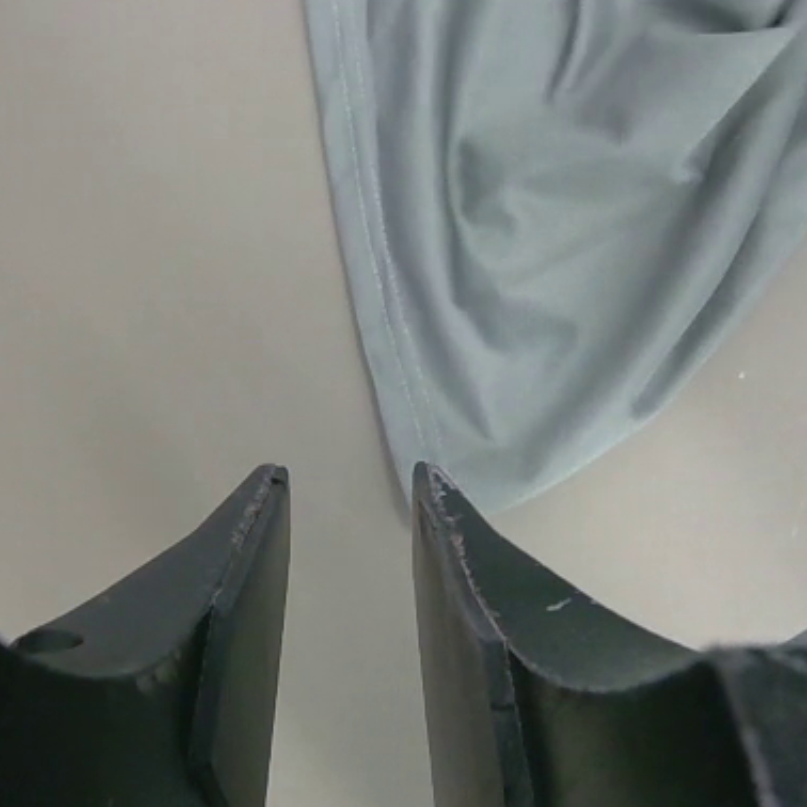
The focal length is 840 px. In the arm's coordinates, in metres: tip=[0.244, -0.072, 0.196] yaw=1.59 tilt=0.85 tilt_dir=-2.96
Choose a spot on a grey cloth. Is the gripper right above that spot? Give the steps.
Grey cloth: pixel (603, 80)
Going straight down, the gripper lands at: (437, 414)
Gap right in the picture ≈ 0.061 m
Gap up in the picture ≈ 0.124 m
Picture right, in the arm's axes = (cos(yaw), sin(yaw)) = (cos(1.59), sin(1.59)) = (-0.019, 1.000)
Picture up, in the arm's axes = (-sin(yaw), cos(yaw)) = (-1.000, -0.019)
Move = gap right · picture right + gap up · picture up = 0.061 · (-0.019, 1.000) + 0.124 · (-1.000, -0.019) = (-0.125, 0.059) m
New position = tip + move = (0.244, -0.072) + (-0.125, 0.059) = (0.119, -0.013) m
Length of the move = √((-0.125)² + 0.059²) = 0.138 m
Lined up (within 0.02 m)? 0.138 ≥ 0.02, so no
